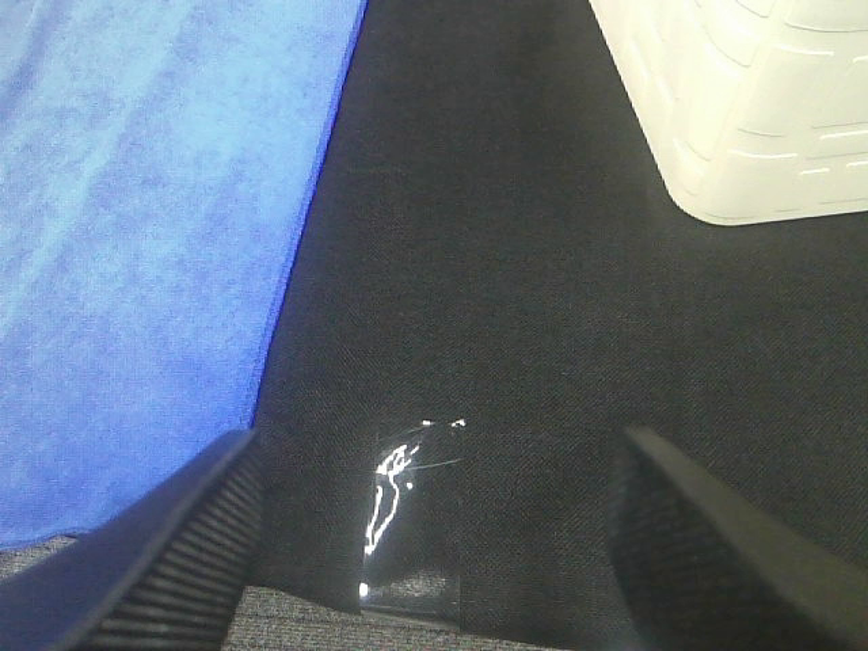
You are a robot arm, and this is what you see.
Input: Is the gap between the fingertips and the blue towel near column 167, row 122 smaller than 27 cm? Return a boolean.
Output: false
